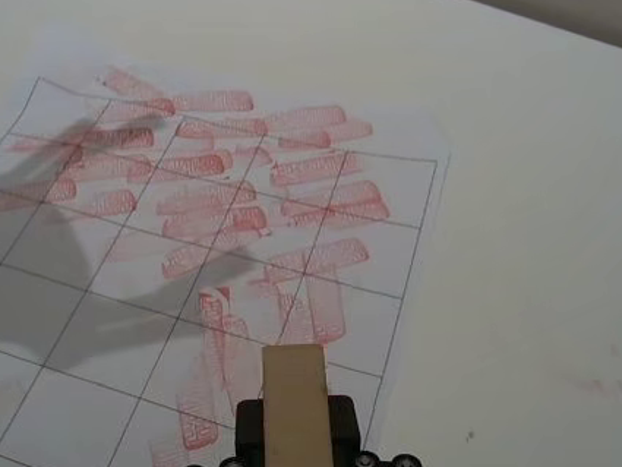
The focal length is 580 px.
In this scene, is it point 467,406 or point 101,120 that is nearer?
point 467,406

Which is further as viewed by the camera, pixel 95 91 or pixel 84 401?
pixel 95 91

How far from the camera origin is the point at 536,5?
314 mm

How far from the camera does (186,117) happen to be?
268mm

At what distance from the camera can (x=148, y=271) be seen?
22.5 centimetres

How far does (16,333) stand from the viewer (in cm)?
20.8

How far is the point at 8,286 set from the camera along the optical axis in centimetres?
22.0

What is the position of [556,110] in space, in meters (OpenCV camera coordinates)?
(0.111, -0.055, 0.270)

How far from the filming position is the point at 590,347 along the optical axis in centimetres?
20.9

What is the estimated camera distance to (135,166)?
254 mm

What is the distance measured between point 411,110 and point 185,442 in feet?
0.572

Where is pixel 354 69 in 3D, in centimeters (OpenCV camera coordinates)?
(2.1, -7.8, 28.3)

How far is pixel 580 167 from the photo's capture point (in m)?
0.251

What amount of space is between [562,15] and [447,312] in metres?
0.188

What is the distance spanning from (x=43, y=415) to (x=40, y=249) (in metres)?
0.071

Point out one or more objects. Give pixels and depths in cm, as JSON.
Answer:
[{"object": "stamp", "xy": [296, 432], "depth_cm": 15.0}]

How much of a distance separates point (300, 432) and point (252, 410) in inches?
0.66

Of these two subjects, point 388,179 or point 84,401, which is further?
point 388,179
